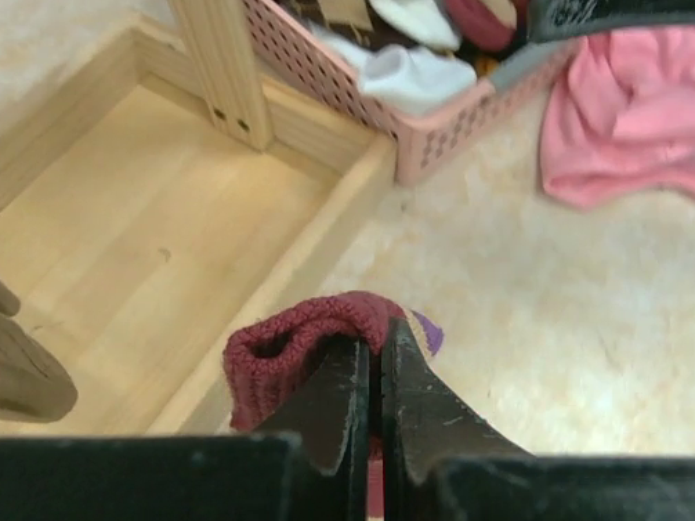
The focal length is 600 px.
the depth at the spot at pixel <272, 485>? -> Its depth is about 0.034 metres.
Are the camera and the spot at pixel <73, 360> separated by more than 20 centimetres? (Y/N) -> Y.
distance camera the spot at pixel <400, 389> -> 0.099 metres.
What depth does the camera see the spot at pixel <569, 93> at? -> Its depth is about 0.456 metres.
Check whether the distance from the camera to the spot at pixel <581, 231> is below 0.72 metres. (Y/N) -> Y.
